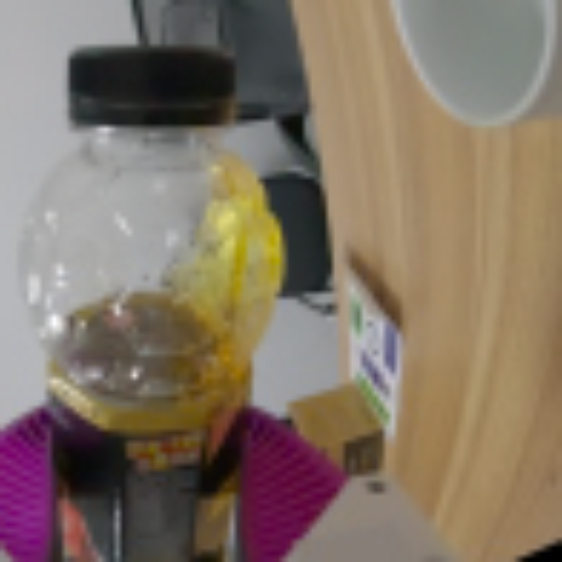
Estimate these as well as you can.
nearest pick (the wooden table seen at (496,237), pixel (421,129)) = wooden table seen at (496,237)
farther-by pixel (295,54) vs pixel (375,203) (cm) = 54
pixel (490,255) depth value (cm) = 31
